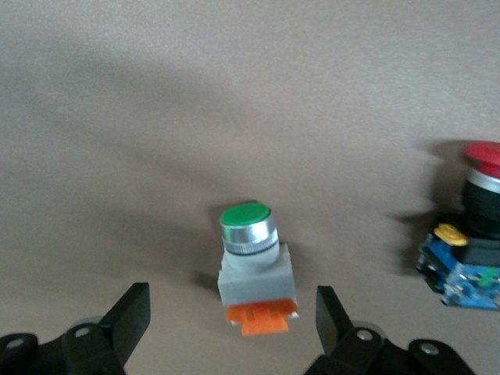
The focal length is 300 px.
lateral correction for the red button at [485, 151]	right
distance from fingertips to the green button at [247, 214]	55mm
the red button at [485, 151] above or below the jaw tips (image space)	above
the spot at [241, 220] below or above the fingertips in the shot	above
